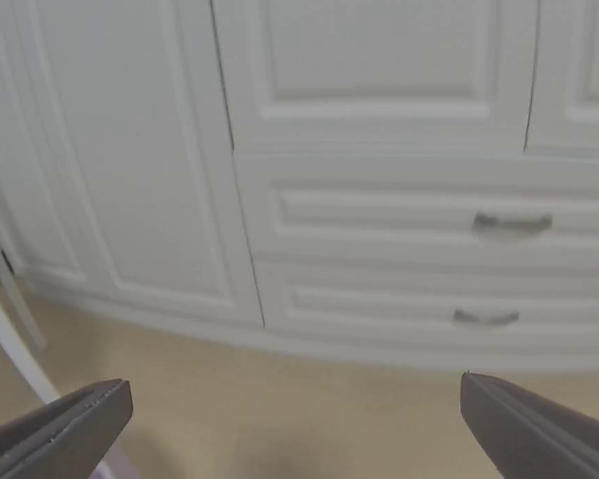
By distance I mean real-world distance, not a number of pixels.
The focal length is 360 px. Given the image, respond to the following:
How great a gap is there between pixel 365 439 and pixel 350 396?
91 mm

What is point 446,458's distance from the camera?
52.2 cm

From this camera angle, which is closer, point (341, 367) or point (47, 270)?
point (341, 367)

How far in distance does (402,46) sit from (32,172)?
0.753m

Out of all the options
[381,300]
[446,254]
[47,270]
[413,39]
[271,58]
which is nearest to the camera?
[413,39]

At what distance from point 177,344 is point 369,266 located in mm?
489

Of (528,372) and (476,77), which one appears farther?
(528,372)

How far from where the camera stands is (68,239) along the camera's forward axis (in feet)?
2.386

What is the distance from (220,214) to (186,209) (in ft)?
0.211

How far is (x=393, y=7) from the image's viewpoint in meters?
0.353

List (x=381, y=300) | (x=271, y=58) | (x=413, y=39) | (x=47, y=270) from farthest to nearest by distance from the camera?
1. (x=47, y=270)
2. (x=381, y=300)
3. (x=271, y=58)
4. (x=413, y=39)

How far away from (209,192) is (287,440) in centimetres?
44.2

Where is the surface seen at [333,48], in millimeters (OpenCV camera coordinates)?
(43, -230, 396)

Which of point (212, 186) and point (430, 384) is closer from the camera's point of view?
point (212, 186)

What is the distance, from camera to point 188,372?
721 millimetres

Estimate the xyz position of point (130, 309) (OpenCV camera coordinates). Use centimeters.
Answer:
(-40.6, 17.4, 81.3)

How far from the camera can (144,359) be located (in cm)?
75.0

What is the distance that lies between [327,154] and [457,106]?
0.177 m

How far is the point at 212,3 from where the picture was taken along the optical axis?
15.47 inches

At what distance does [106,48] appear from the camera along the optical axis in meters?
0.456

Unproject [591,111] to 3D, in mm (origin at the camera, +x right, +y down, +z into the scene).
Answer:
(369, -151, 357)

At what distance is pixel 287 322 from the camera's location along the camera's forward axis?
2.236ft

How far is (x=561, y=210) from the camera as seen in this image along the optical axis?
1.401 feet
